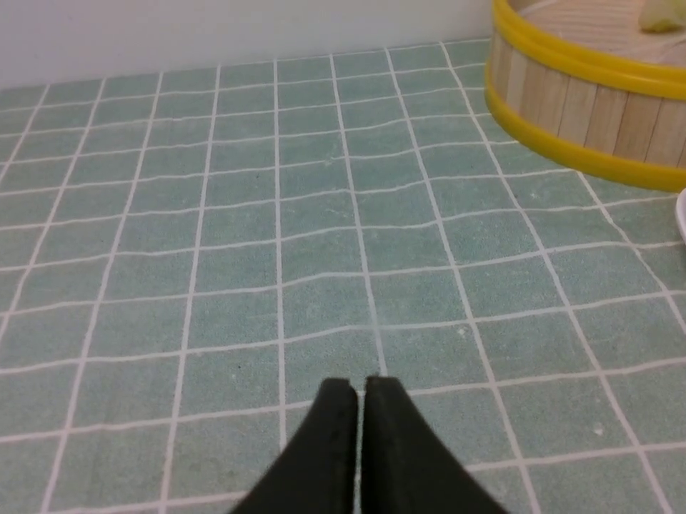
Prompt: Need depth of the surface at (649, 473) from the camera. (in mm)
Response: 253mm.

Prompt: What's the distance from my viewpoint to the surface at (378, 300) in mm?
Response: 334mm.

Prompt: I'd like the distance from the camera to the surface at (488, 101). (in mm)
Response: 472mm.

Prompt: Which one is closer up, the surface at (158, 465) or the surface at (6, 91)?
Response: The surface at (158, 465).

Prompt: How far does the camera sit from the surface at (658, 144) in mm?
Response: 374mm.

Prompt: The surface at (352, 135) is how far from the camera in mm?
Response: 461mm.

Prompt: How far do you reckon the surface at (352, 135) is from the surface at (649, 473) in mm?
Response: 293mm.

Prompt: What is the distance between the surface at (158, 465) and the surface at (378, 300), measured point to point in mm?
Response: 132mm.

